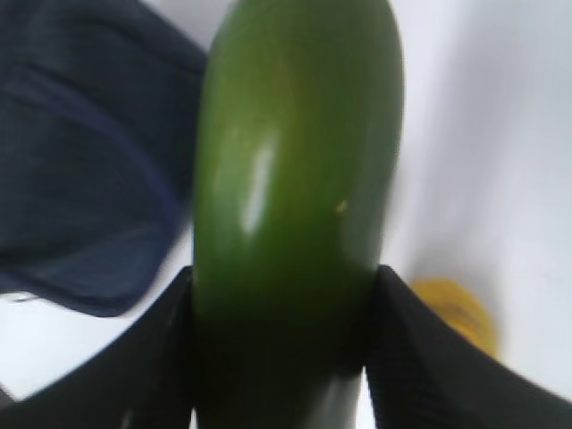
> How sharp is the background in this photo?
The background is blurry and out of focus.
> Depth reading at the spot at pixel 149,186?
0.373 m from the camera.
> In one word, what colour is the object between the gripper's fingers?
Green
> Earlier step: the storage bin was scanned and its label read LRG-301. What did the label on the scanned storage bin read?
The storage bin's label read LRG-301.
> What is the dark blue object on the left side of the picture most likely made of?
Fabric
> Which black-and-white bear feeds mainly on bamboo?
The giant panda
